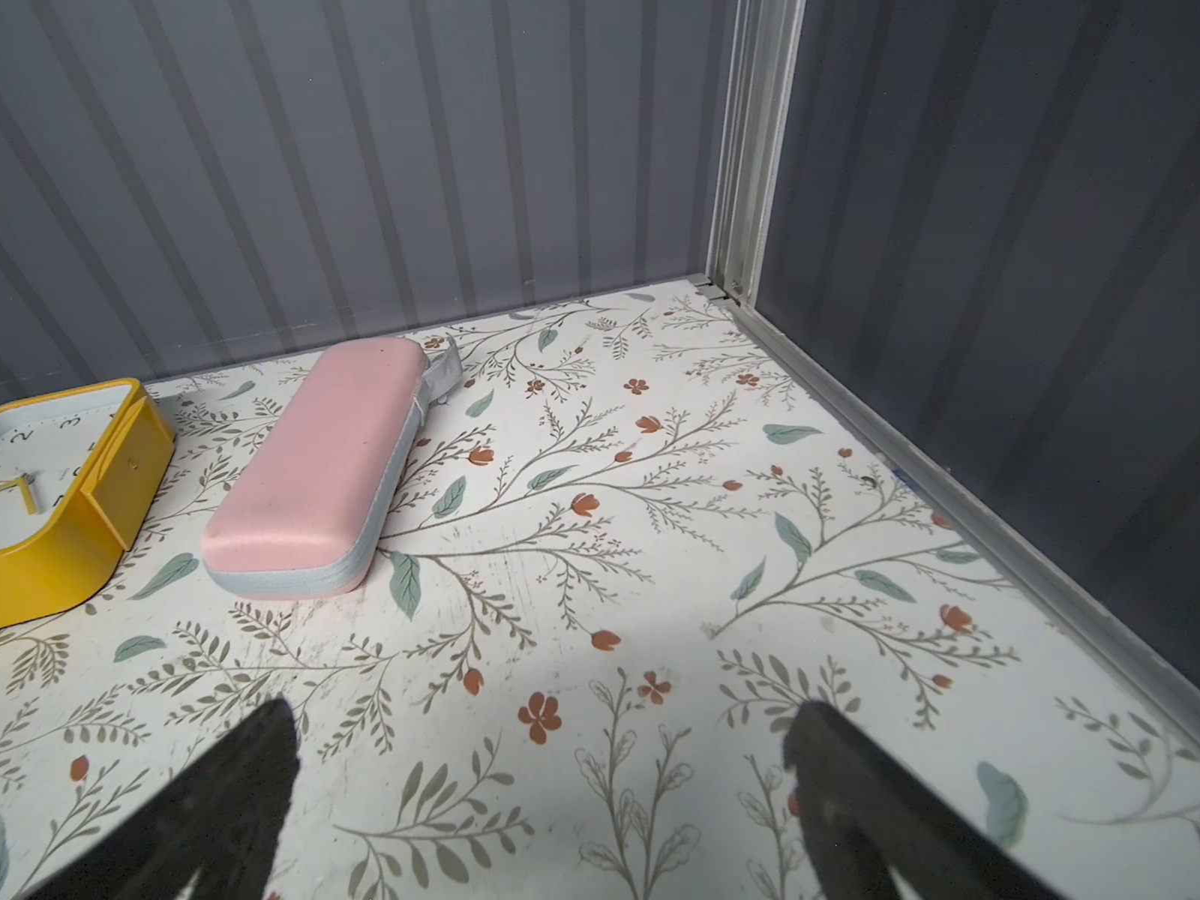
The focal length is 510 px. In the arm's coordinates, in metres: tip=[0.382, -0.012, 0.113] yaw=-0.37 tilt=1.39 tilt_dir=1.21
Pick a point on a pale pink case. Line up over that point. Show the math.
Pale pink case: pixel (294, 529)
Going straight down, the gripper lands at: (575, 899)
Gap right in the image: about -0.119 m
Gap up in the image: about 0.110 m
Image right, in the arm's axes = (cos(yaw), sin(yaw)) = (cos(-0.37), sin(-0.37)) = (0.932, -0.362)
Image up, in the arm's axes = (-sin(yaw), cos(yaw)) = (0.362, 0.932)
Move = gap right * image right + gap up * image up = -0.119 * (0.932, -0.362) + 0.110 * (0.362, 0.932) = (-0.071, 0.146) m
New position = tip + move = (0.382, -0.012) + (-0.071, 0.146) = (0.311, 0.134) m
Distance to move = sqrt((-0.071)^2 + 0.146^2) = 0.162 m
Lined up before the move (within 0.02 m)? 0.162 >= 0.02, so no
